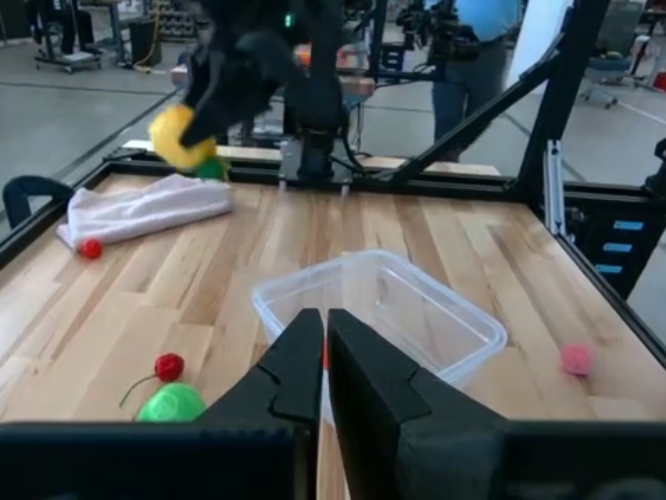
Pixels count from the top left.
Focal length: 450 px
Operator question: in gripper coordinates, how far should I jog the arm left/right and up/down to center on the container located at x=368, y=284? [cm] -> 7.4cm right, 14.4cm down
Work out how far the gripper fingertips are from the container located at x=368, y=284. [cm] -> 39.2cm
